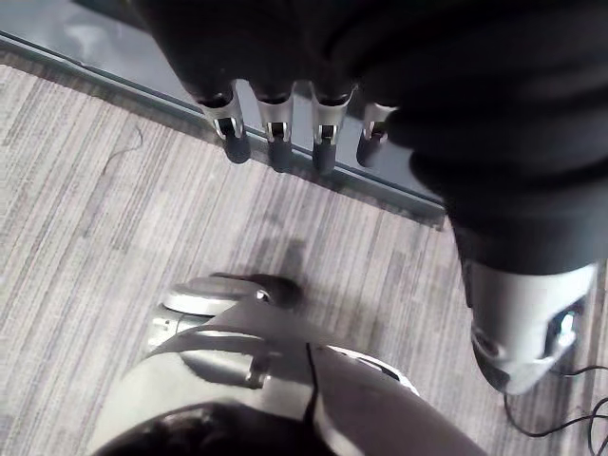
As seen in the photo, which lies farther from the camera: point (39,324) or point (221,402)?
Point (39,324)
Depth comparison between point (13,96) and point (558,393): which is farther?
Point (558,393)
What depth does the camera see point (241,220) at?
585 mm
